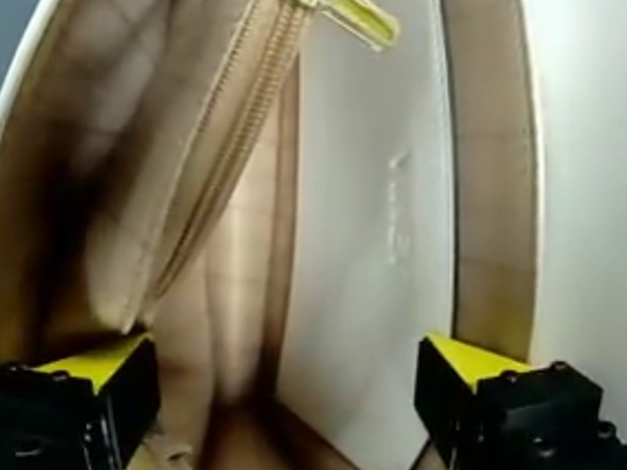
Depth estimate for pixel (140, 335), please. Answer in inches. approx. 4 in
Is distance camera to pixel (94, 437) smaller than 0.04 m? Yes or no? no
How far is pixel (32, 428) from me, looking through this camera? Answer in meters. approx. 0.06 m
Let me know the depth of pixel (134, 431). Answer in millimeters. approx. 93 mm
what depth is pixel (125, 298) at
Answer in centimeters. approx. 9 cm
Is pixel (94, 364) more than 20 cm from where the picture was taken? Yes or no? no
